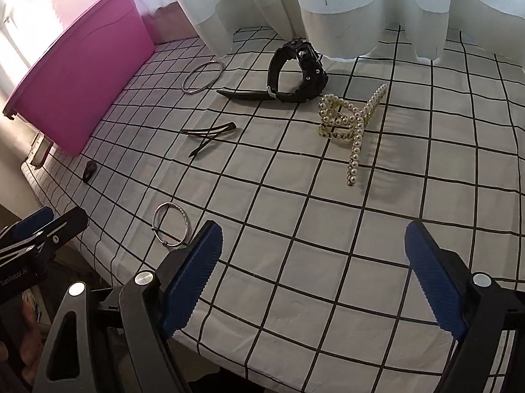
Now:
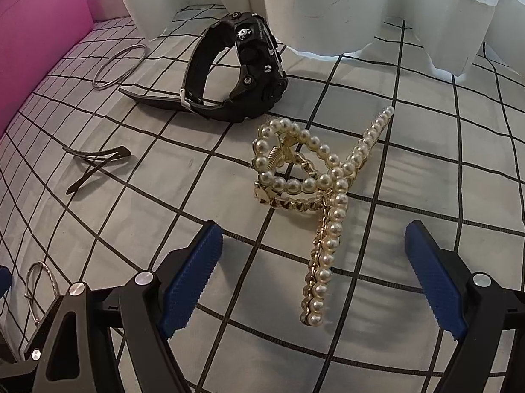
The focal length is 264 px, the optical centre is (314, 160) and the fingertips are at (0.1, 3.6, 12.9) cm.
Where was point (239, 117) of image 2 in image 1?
[303, 99]
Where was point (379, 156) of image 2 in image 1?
[382, 111]
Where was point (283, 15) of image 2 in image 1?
[318, 38]
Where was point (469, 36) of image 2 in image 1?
[435, 34]
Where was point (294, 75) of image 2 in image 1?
[331, 73]
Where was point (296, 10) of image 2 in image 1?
[326, 34]
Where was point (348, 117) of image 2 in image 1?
[364, 93]
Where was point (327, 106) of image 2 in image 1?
[352, 89]
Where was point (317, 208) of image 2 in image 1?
[351, 137]
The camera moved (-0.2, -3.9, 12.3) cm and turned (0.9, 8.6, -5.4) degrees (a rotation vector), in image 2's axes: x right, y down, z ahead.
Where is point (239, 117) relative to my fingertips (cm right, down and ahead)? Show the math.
Same point in image 1: (303, 99)
Lens distortion: too large to triangulate
Estimated depth ≈ 15.2 cm
Right of the camera ≈ -4.5 cm
Down from the camera ≈ -2.6 cm
Offset = (right, down, depth) - fingertips = (-4.5, -2.6, 15.2) - (0.1, 3.6, 12.9) = (-4.6, -6.2, 2.3) cm
Between the fingers? no
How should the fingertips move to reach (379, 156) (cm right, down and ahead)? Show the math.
Same point in image 1: (382, 111)
Lens distortion: too large to triangulate
Estimated depth ≈ 14.4 cm
Right of the camera = (x - centre x) · depth / focal length = (379 - 314) · 14.4 / 264 = 3.5 cm
Down from the camera = (y - centre y) · depth / focal length = (156 - 160) · 14.4 / 264 = -0.2 cm
Offset = (right, down, depth) - fingertips = (3.5, -0.2, 14.4) - (0.1, 3.6, 12.9) = (3.4, -3.8, 1.5) cm
Between the fingers? no
